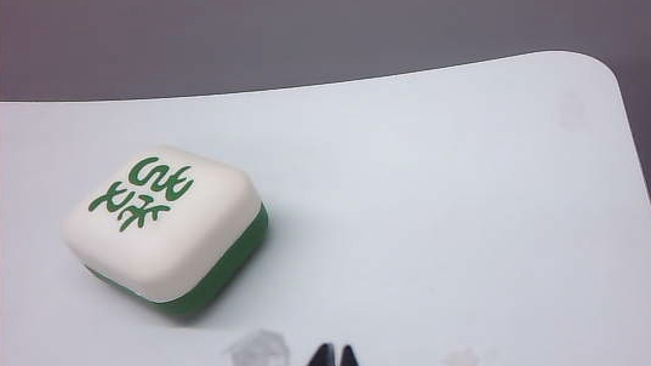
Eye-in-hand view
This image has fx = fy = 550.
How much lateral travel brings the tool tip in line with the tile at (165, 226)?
4.6 inches left, approximately.
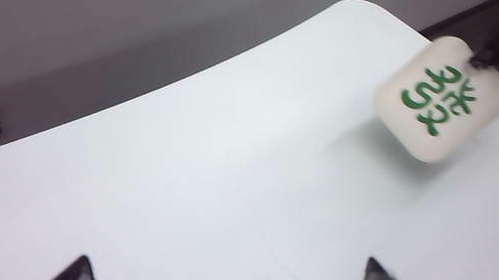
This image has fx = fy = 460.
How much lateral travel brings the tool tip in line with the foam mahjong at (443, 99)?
6.1 inches right, approximately.
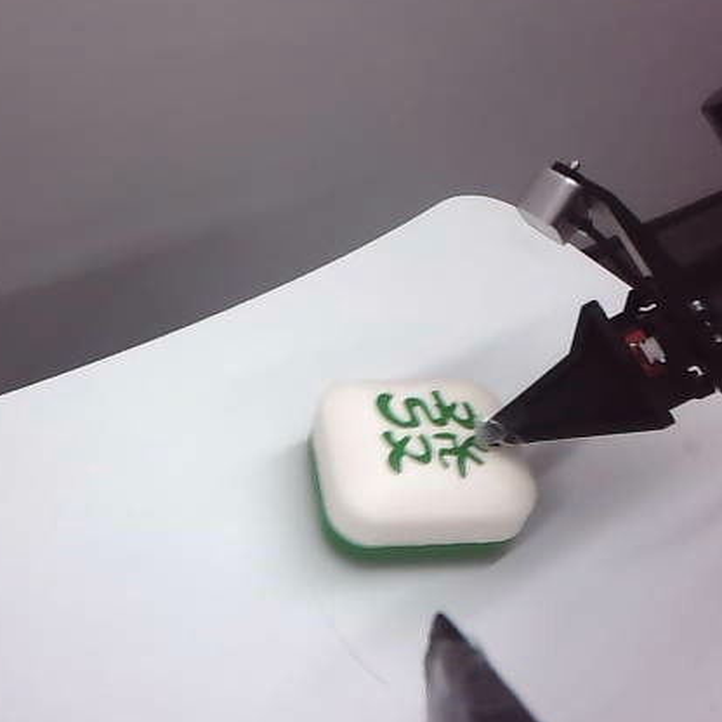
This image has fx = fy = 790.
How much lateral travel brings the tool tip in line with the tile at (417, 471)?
3.1 inches right, approximately.
